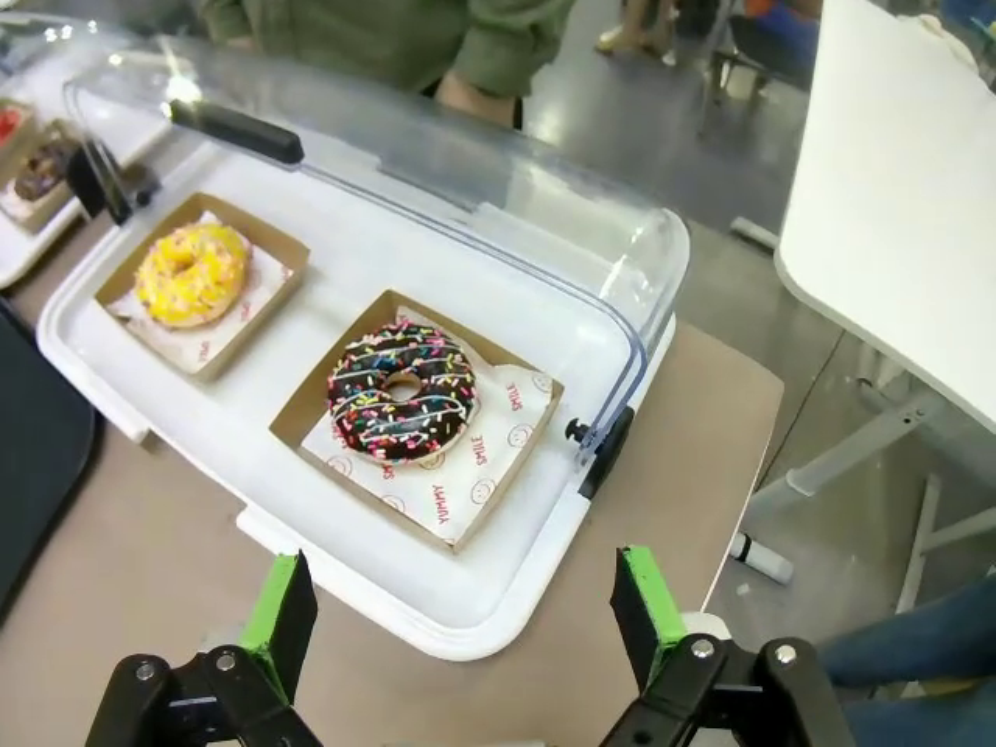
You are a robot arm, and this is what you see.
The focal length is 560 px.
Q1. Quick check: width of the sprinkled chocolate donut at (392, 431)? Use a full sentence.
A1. The width of the sprinkled chocolate donut at (392, 431) is 9.2 centimeters.

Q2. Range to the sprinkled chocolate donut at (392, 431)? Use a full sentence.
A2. As far as I can tell, the sprinkled chocolate donut at (392, 431) is 33.0 centimeters from the camera.

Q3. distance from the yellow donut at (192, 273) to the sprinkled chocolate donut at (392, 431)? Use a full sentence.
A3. Between the yellow donut at (192, 273) and the sprinkled chocolate donut at (392, 431), the distance is 20.1 centimeters.

